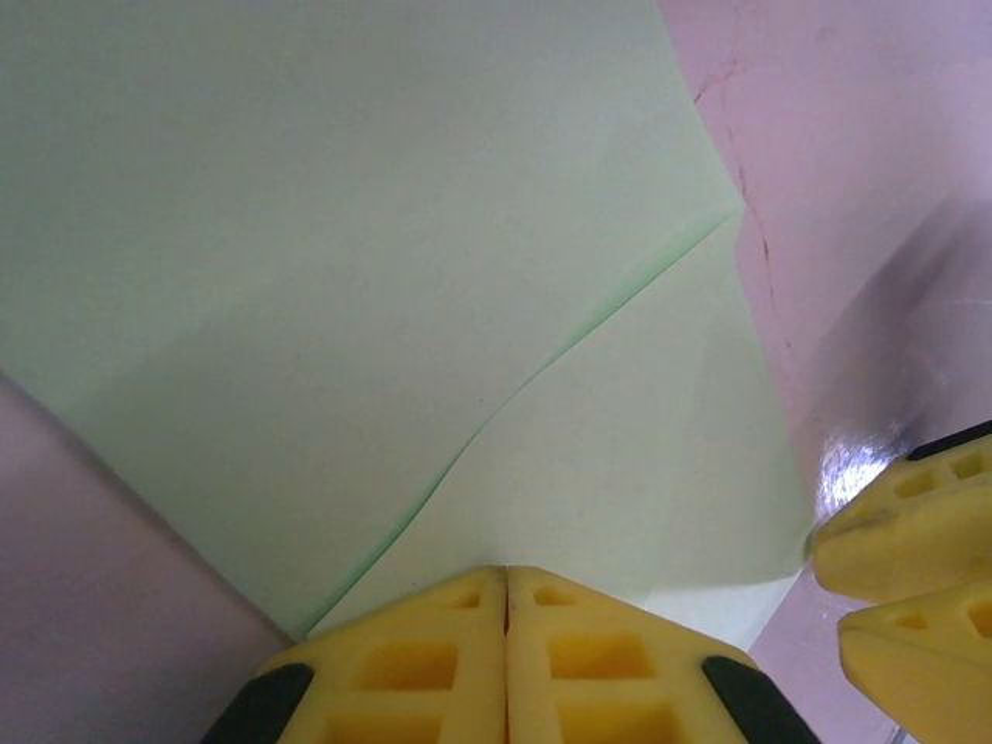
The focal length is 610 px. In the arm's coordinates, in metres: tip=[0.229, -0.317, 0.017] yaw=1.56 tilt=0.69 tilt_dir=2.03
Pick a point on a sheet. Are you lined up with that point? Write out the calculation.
Sheet: at (310, 233)
Spot straight below the gripper: (498, 592)
Gap right in the picture ≈ -0.027 m
Gap up in the picture ≈ 0.054 m
Picture right, in the arm's axes = (cos(yaw), sin(yaw)) = (cos(1.56), sin(1.56)) = (0.011, 1.000)
Picture up, in the arm's axes = (-sin(yaw), cos(yaw)) = (-1.000, 0.011)
Move = gap right × picture right + gap up × picture up = -0.027 × (0.011, 1.000) + 0.054 × (-1.000, 0.011) = (-0.054, -0.026) m
Goal = tip + move = (0.229, -0.317) + (-0.054, -0.026) = (0.175, -0.343) m
Length of the move = √((-0.054)² + (-0.026)²) = 0.060 m
Lined up (within 0.02 m)? 0.060 ≥ 0.02, so no
